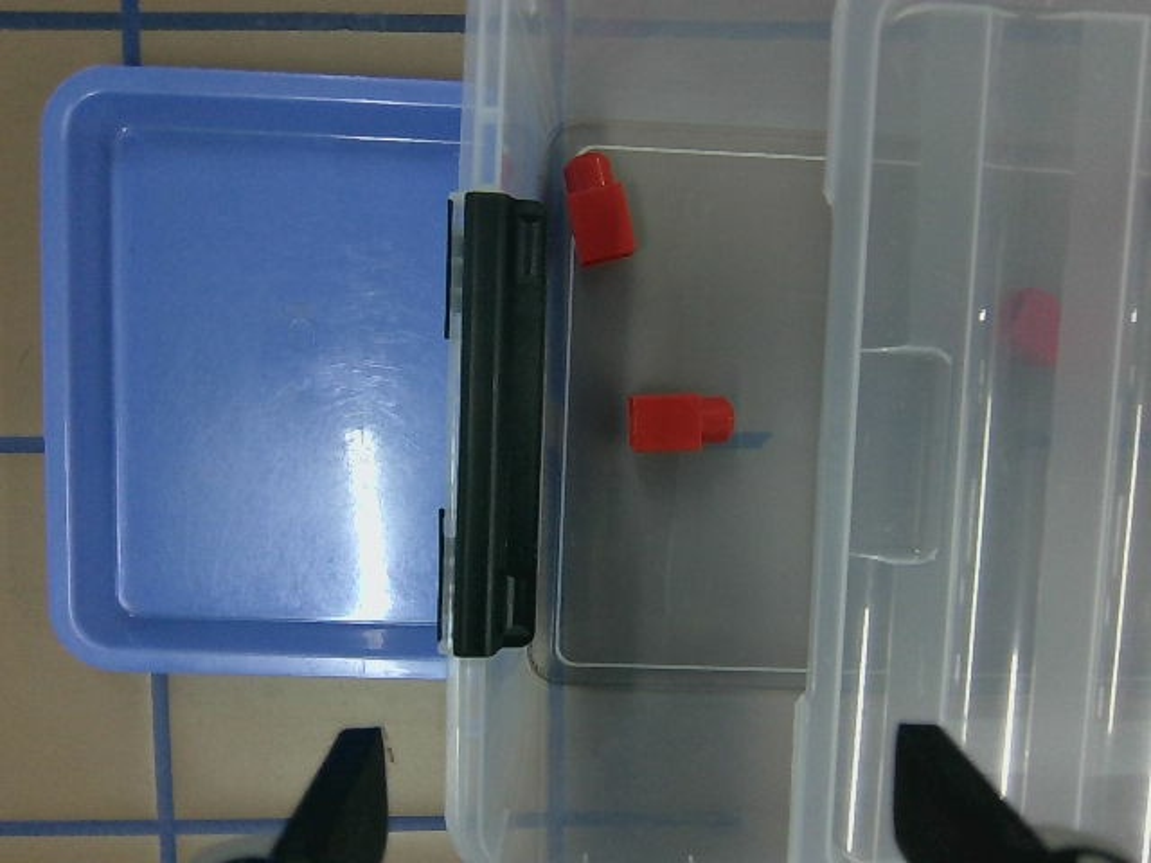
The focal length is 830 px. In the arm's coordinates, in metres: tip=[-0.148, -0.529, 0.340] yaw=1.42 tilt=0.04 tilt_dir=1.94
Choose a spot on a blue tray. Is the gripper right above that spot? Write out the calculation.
Blue tray: pixel (245, 225)
Where the gripper would land: (583, 482)
Gap right in the picture ~ -0.193 m
Gap up in the picture ~ 0.152 m
Picture right, in the arm's axes = (cos(yaw), sin(yaw)) = (cos(1.42), sin(1.42)) = (0.150, 0.989)
Picture up, in the arm's axes = (-sin(yaw), cos(yaw)) = (-0.989, 0.150)
Move = gap right * picture right + gap up * picture up = -0.193 * (0.150, 0.989) + 0.152 * (-0.989, 0.150) = (-0.179, -0.168) m
New position = tip + move = (-0.148, -0.529) + (-0.179, -0.168) = (-0.327, -0.697) m
Distance to move = sqrt((-0.179)**2 + (-0.168)**2) = 0.245 m
Lined up (within 0.02 m)? 0.245 >= 0.02, so no
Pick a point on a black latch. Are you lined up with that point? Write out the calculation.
Black latch: pixel (500, 304)
Where the gripper would land: (583, 482)
Gap right in the picture ~ -0.036 m
Gap up in the picture ~ 0.094 m
Picture right, in the arm's axes = (cos(yaw), sin(yaw)) = (cos(1.42), sin(1.42)) = (0.150, 0.989)
Picture up, in the arm's axes = (-sin(yaw), cos(yaw)) = (-0.989, 0.150)
Move = gap right * picture right + gap up * picture up = -0.036 * (0.150, 0.989) + 0.094 * (-0.989, 0.150) = (-0.098, -0.022) m
New position = tip + move = (-0.148, -0.529) + (-0.098, -0.022) = (-0.246, -0.551) m
Distance to move = sqrt((-0.098)**2 + (-0.022)**2) = 0.100 m
Lined up (within 0.02 m)? 0.100 >= 0.02, so no
